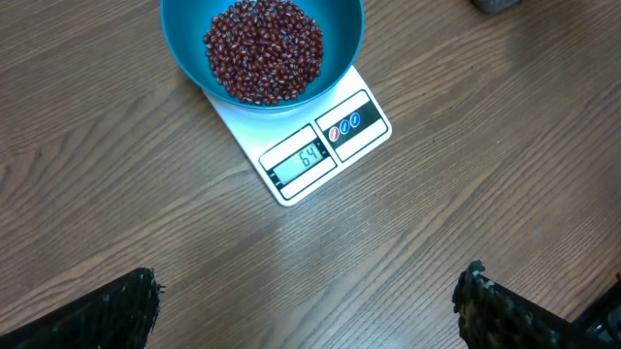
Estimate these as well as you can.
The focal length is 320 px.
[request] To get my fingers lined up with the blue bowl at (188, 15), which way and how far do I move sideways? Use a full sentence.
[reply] The horizontal offset in the image from the tool tip to the blue bowl is 0.111 m left.
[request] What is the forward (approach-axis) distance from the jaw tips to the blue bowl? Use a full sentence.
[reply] Looking down the gripper's axis, the fingertips are behind the blue bowl by 0.247 m.
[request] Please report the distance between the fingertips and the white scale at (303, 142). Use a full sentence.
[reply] Measured from the fingertips, the white scale is 0.249 m away.
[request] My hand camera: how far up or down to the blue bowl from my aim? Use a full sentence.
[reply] Relative to where the jaws point in the wrist view, the blue bowl is 0.078 m up.
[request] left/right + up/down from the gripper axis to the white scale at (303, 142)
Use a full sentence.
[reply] To center the white scale at (303, 142) on the tool axis, the gripper moves 0.009 m left and 0.043 m down.
